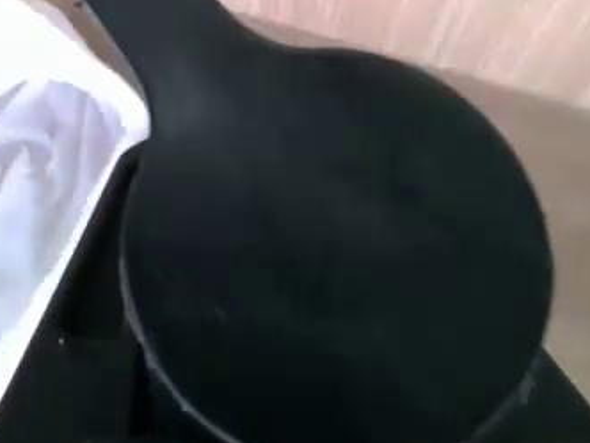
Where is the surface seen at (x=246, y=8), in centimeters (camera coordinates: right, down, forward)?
(-4.5, -19.3, 50.9)

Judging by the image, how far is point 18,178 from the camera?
412mm

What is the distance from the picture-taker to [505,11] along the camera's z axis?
446 mm

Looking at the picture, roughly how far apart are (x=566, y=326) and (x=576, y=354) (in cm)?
2.0

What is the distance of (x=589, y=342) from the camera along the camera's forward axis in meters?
0.45

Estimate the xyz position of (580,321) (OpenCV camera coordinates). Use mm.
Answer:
(201, 71, 457)

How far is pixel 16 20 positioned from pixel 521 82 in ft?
1.31

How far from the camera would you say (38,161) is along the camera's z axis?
0.42 meters

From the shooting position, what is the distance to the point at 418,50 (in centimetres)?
49.9

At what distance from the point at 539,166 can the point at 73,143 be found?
1.232ft

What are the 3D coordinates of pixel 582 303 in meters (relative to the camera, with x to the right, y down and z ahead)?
(0.206, 0.059, 0.464)

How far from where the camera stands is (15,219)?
39.9cm

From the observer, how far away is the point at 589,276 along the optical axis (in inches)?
18.68

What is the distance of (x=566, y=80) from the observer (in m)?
0.49

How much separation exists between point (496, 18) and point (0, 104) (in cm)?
39.6

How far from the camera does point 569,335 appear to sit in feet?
1.48
